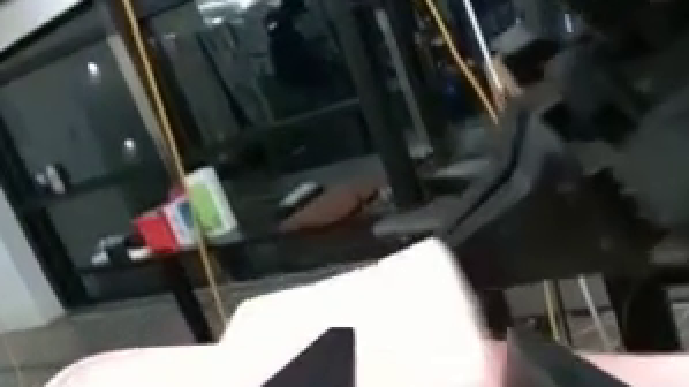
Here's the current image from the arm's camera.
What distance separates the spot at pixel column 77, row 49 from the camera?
About 4.60 metres
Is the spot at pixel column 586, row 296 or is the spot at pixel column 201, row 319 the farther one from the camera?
The spot at pixel column 201, row 319
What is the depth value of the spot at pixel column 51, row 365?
About 4.29 metres
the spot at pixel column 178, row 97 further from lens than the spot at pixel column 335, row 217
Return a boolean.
True
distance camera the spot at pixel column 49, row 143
About 4.92 metres
